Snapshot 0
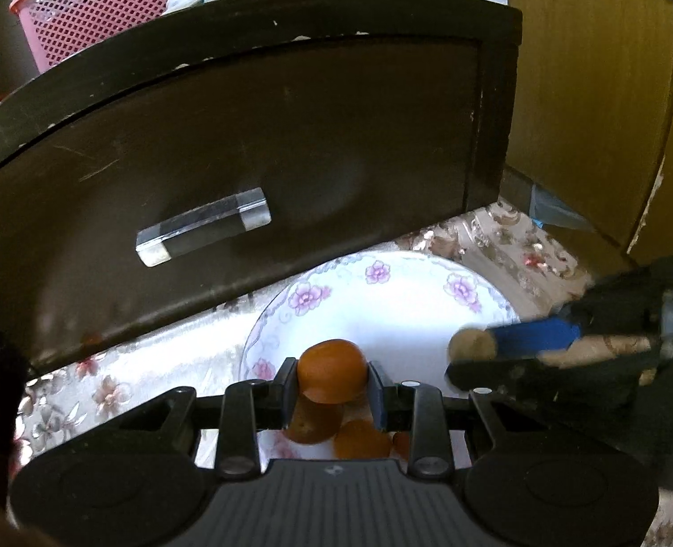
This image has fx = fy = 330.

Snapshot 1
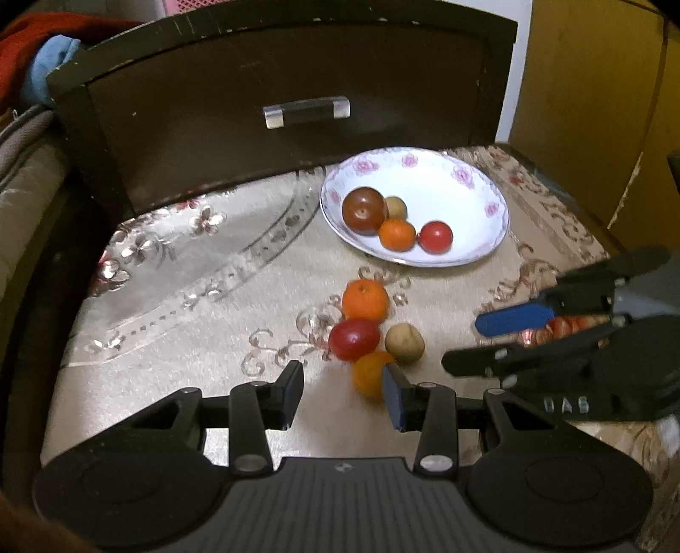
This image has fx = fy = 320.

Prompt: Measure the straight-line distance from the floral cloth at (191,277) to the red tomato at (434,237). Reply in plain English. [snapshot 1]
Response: The distance of the floral cloth at (191,277) from the red tomato at (434,237) is about 22 centimeters.

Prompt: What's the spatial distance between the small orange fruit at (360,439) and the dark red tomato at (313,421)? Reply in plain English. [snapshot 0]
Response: The distance from the small orange fruit at (360,439) to the dark red tomato at (313,421) is 3 centimeters.

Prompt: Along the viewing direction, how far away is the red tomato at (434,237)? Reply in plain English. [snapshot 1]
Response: The camera sees the red tomato at (434,237) at a depth of 26 centimeters.

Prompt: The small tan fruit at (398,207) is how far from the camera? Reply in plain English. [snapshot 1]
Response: The small tan fruit at (398,207) lies at roughly 28 centimeters from the camera.

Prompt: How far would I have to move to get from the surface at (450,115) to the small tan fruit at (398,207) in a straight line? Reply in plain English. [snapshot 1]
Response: The distance of the surface at (450,115) from the small tan fruit at (398,207) is about 18 centimeters.

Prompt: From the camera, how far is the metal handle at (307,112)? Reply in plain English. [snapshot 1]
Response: The metal handle at (307,112) sits 29 centimeters from the camera.

